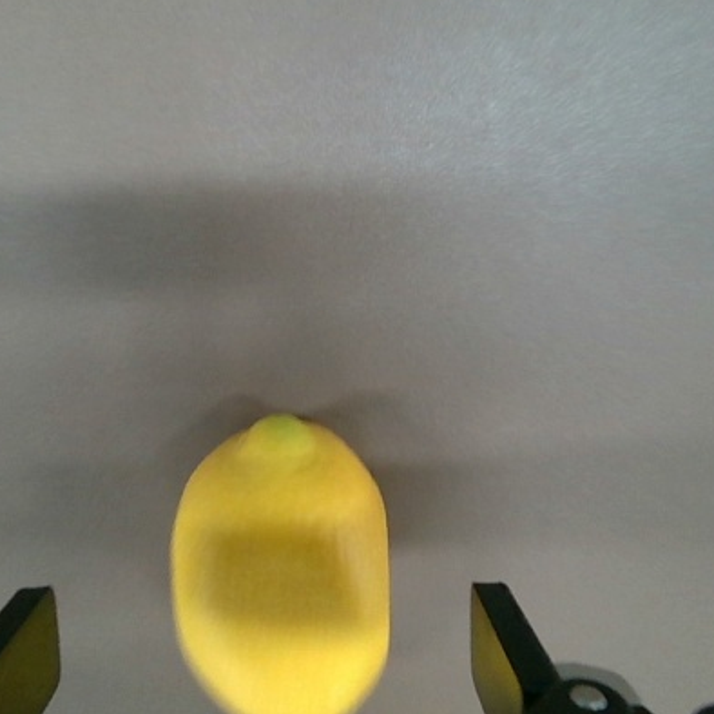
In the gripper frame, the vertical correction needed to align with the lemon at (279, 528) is 0.011 metres up.
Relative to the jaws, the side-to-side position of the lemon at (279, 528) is 0.003 metres right.
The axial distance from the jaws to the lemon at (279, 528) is 0.015 metres.
